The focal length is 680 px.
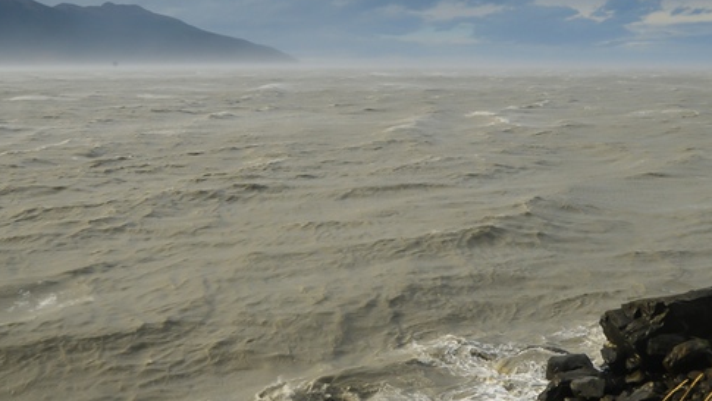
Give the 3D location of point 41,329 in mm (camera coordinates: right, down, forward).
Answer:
(-6717, 2776, 15021)

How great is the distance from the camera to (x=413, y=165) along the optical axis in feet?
108

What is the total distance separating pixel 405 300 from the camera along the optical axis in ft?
53.7

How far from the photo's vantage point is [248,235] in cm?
2193

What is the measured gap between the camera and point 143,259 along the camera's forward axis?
64.7 ft

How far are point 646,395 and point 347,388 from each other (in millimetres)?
5212

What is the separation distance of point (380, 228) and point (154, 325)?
8796 millimetres

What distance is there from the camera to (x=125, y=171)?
31965mm

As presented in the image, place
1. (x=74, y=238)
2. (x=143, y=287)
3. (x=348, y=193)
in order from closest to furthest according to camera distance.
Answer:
1. (x=143, y=287)
2. (x=74, y=238)
3. (x=348, y=193)

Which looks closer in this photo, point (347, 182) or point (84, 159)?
point (347, 182)

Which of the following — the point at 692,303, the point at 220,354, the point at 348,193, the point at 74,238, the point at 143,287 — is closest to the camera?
the point at 692,303

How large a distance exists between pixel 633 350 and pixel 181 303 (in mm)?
10224

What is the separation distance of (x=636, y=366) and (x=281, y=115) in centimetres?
5056

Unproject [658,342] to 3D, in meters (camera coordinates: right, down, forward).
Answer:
(5.27, 2.48, 11.52)

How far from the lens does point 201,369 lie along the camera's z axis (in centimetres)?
1357

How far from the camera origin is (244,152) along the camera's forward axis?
37625mm

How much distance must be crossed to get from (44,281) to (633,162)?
27187 millimetres

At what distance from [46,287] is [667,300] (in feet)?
47.3

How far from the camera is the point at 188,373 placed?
13.4 meters

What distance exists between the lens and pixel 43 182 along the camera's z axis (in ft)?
95.2

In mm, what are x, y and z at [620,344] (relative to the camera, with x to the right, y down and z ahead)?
(4764, 2589, 11966)

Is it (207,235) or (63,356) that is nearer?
(63,356)

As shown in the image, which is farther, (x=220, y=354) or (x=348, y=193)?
(x=348, y=193)
